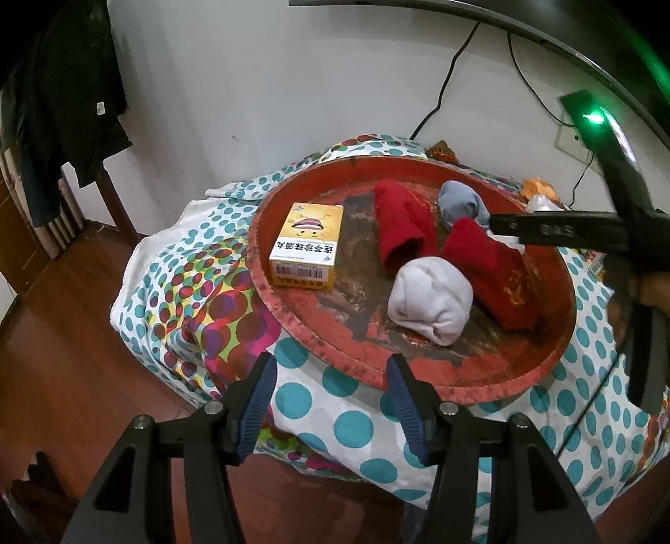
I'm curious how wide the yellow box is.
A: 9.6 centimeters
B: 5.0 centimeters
B
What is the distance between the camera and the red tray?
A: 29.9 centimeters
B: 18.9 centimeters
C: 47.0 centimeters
B
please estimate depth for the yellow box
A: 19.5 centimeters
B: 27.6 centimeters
A
